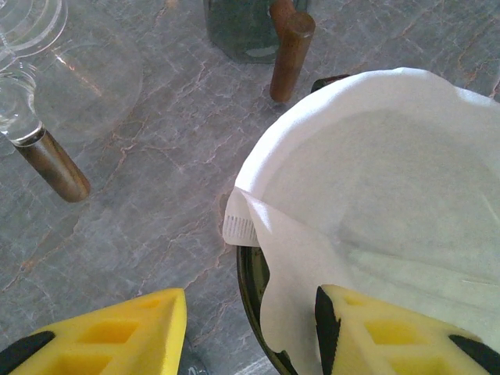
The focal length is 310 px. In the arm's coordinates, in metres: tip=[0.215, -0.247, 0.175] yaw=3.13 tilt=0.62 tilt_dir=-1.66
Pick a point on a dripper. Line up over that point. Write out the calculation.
Dripper: at (250, 273)
Spot straight below the gripper: (249, 300)
Offset right in the image ≈ 0.000 m
Offset up in the image ≈ 0.008 m
Image right, in the arm's axes = (cos(yaw), sin(yaw)) = (cos(3.13), sin(3.13)) = (-1.000, 0.012)
Image up, in the arm's axes = (-sin(yaw), cos(yaw)) = (-0.012, -1.000)
Move = offset right × image right + offset up × image up = 0.000 × (-1.000, 0.012) + 0.008 × (-0.012, -1.000) = (0.000, -0.008) m
Goal = tip + move = (0.215, -0.247) + (0.000, -0.008) = (0.215, -0.255) m
Distance to move = √(0.000² + (-0.008)²) = 0.008 m
Lined up already (within 0.02 m)? 0.008 < 0.02, so yes
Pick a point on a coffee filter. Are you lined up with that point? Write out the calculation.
Coffee filter: at (375, 180)
Spot straight below the gripper: (249, 300)
Offset right in the image ≈ 0.050 m
Offset up in the image ≈ 0.041 m
Image right, in the arm's axes = (cos(yaw), sin(yaw)) = (cos(3.13), sin(3.13)) = (-1.000, 0.012)
Image up, in the arm's axes = (-sin(yaw), cos(yaw)) = (-0.012, -1.000)
Move = offset right × image right + offset up × image up = 0.050 × (-1.000, 0.012) + 0.041 × (-0.012, -1.000) = (-0.050, -0.040) m
Goal = tip + move = (0.215, -0.247) + (-0.050, -0.040) = (0.165, -0.287) m
Distance to move = √((-0.050)² + (-0.040)²) = 0.064 m
Lined up (within 0.02 m)? 0.064 ≥ 0.02, so no
